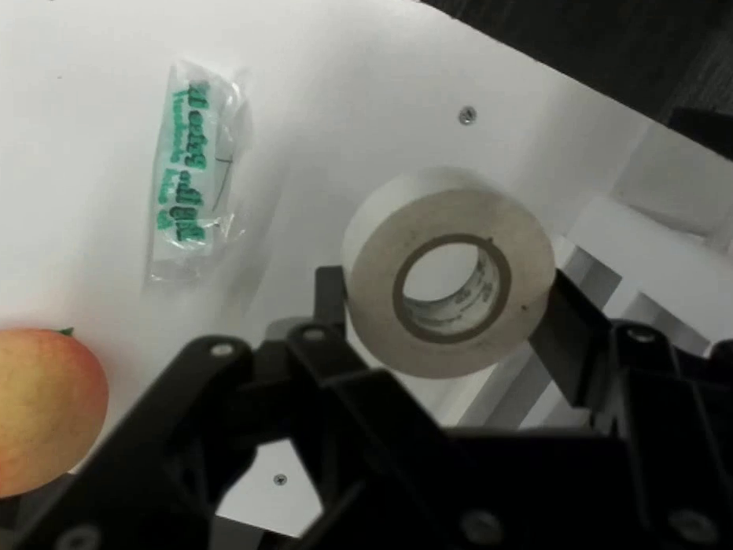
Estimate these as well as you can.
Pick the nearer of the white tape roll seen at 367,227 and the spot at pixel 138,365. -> The white tape roll seen at 367,227.
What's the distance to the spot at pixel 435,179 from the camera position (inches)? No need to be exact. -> 6 in.
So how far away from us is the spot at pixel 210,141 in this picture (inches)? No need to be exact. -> 9 in.
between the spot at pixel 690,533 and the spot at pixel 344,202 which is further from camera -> The spot at pixel 344,202.
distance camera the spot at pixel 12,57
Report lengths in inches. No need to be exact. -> 9 in.
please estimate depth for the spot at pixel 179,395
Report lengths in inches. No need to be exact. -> 4 in.
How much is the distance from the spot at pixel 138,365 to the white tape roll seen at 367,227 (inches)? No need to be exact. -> 7 in.
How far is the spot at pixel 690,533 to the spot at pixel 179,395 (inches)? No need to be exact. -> 3 in.
